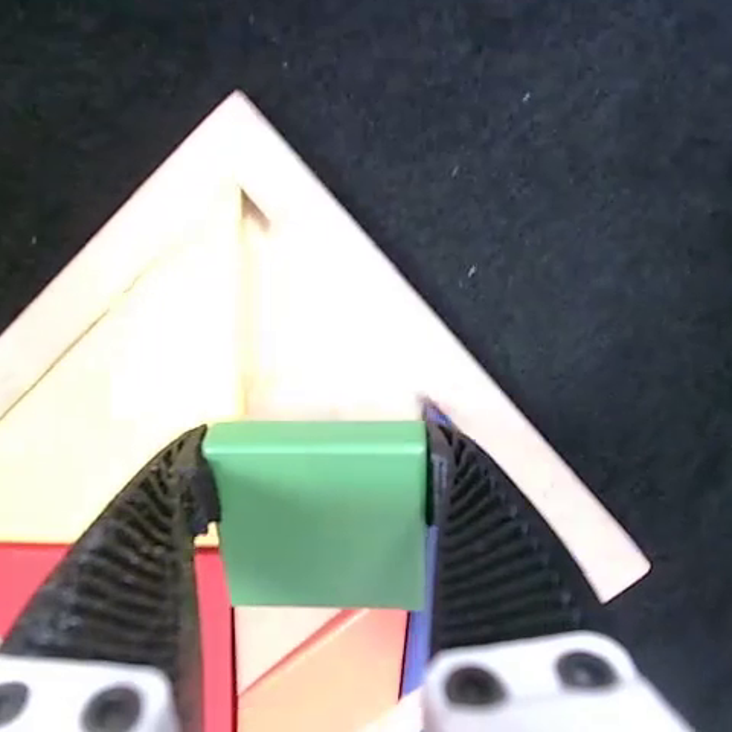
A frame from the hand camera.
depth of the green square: 4.8 inches
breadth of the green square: 1.4 inches
